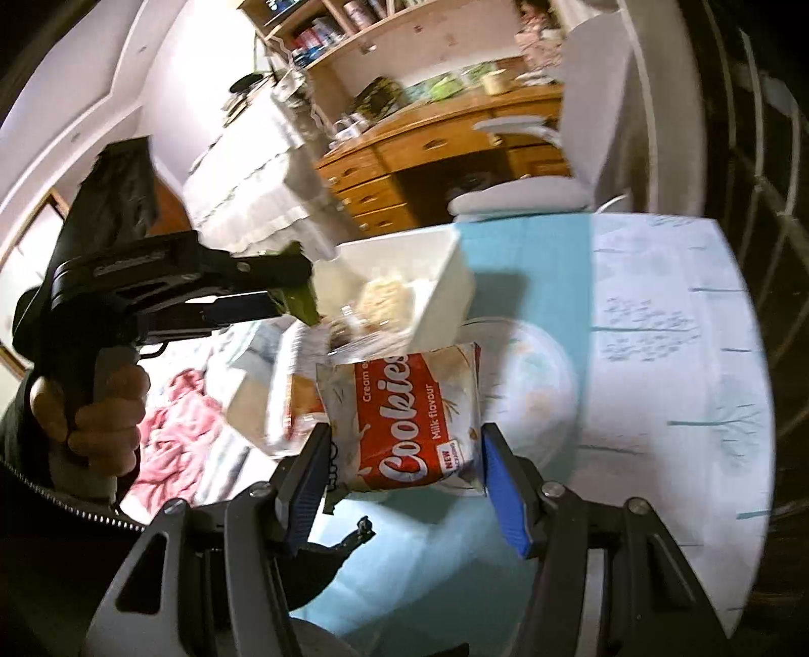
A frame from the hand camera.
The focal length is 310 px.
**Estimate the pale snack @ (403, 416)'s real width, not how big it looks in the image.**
2.2 inches

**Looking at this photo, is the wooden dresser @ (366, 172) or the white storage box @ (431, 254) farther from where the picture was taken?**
The wooden dresser

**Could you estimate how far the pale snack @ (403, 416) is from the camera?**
4.4 inches

